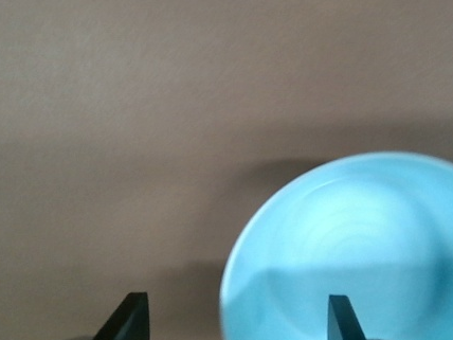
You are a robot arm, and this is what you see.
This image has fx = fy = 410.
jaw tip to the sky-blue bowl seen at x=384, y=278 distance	7.4 cm
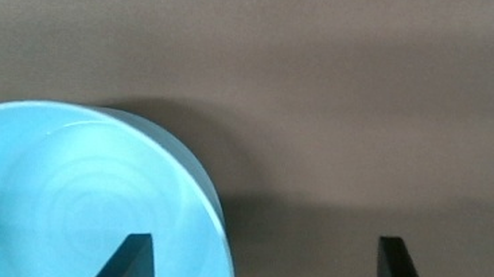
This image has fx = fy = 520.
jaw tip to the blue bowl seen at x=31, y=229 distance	10.8 cm
